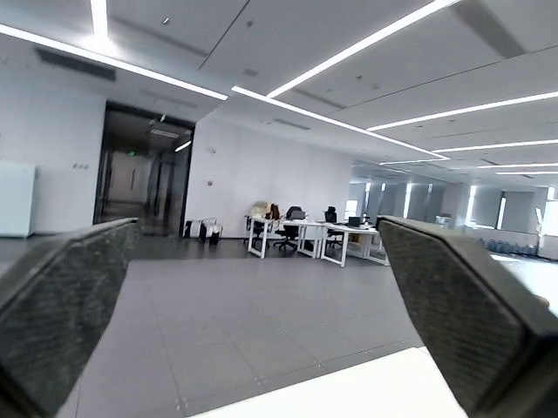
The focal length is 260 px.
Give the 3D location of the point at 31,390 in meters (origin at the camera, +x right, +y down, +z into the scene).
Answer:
(-0.062, 0.043, 0.065)

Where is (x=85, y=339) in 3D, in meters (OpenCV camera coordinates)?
(-0.057, 0.035, 0.078)

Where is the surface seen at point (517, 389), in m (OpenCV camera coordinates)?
(0.057, 0.040, 0.062)

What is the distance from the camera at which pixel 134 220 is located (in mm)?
99

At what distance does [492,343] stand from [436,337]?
0.015 m

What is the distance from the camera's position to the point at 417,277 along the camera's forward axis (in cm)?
8.1

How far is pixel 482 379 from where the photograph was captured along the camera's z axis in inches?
2.68

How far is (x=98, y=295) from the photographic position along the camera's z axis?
80 millimetres

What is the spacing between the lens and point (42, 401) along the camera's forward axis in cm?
6.8

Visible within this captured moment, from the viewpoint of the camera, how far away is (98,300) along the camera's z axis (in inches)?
3.17

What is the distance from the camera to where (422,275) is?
0.079 m

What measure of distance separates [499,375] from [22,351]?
116mm

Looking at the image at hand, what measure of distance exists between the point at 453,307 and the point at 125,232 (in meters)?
0.104

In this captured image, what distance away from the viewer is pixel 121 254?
8.9cm

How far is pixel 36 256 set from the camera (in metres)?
0.068

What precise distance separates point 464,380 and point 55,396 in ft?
0.374

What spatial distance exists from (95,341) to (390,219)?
10.4 centimetres
